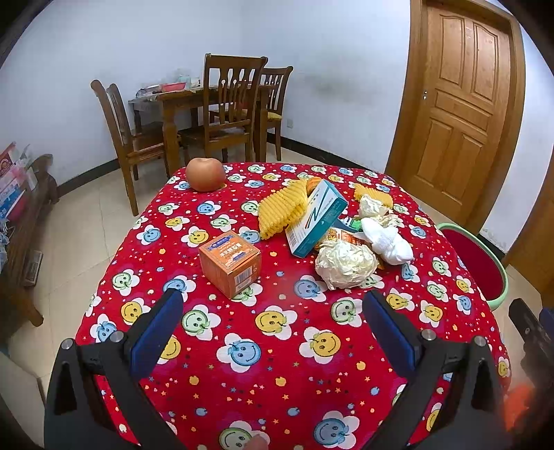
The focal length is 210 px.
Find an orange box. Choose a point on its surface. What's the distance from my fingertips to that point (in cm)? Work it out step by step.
Where the fingertips would meet: at (274, 284), depth ~ 13.1 cm
Orange box: at (231, 263), depth ~ 19.2 cm
Forward = object depth - fingertip depth = 19.2 - 13.1 = 6.1 cm
Right of the fingertips ~ -3.9 cm
Down from the fingertips ~ -0.4 cm
Total distance = sqrt(forward**2 + right**2 + down**2) = sqrt(6.1**2 + (-3.9)**2 + (-0.4)**2) = 7.3 cm
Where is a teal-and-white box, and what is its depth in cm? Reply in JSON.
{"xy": [325, 202], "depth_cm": 22.9}
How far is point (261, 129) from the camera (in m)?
1.447
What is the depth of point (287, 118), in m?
2.080
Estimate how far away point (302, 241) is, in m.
0.245
